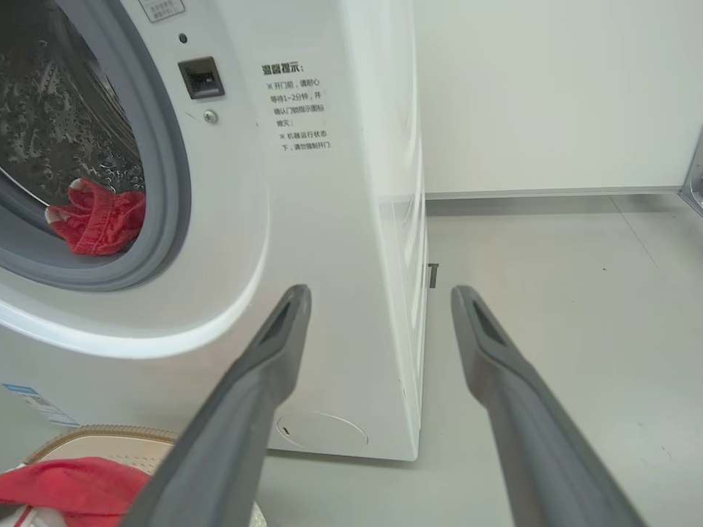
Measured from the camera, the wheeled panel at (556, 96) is 649 mm away.
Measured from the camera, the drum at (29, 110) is 484 mm away.
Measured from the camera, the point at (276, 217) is 230 mm away.
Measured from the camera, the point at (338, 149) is 196 mm away.
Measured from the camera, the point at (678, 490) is 373 mm away.
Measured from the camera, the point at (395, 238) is 273 mm away.
